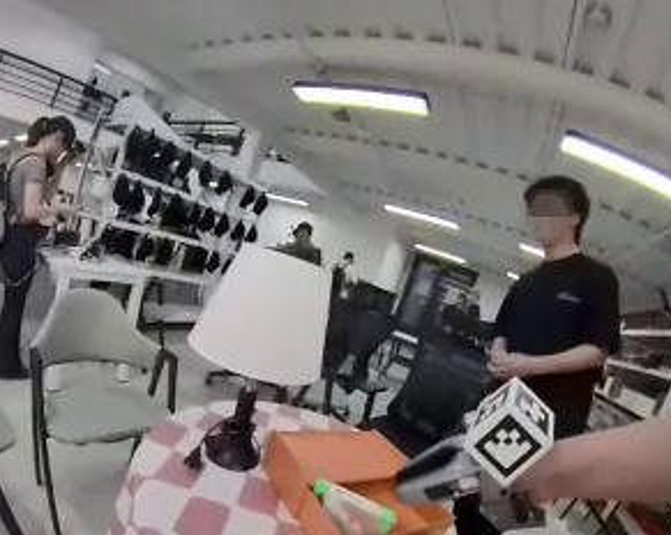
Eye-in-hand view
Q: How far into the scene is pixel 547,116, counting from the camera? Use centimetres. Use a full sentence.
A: Pixel 547,116 is at a depth of 258.5 cm.
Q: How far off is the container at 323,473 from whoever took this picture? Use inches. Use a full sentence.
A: Relative to the camera, the container at 323,473 sits at a depth of 18.1 in.
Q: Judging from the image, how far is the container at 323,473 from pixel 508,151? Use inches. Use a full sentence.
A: distance from the container at 323,473 to pixel 508,151 is roughly 144.4 in
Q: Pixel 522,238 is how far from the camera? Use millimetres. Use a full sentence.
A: The distance between the lens and pixel 522,238 is 4928 mm.
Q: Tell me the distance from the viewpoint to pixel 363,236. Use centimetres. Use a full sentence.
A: In this image, the depth of pixel 363,236 is roughly 540.4 cm.
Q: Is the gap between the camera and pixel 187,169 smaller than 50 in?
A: No.
